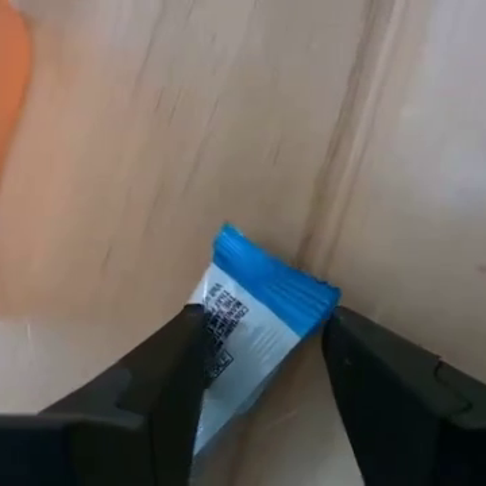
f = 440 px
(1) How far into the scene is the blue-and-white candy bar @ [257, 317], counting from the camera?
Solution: Roughly 3.9 inches
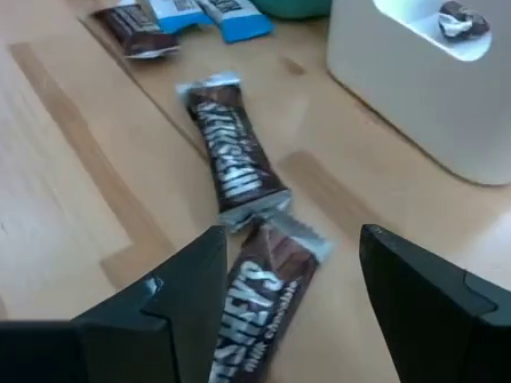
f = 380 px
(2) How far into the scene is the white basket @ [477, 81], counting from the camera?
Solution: Roughly 5.6 inches
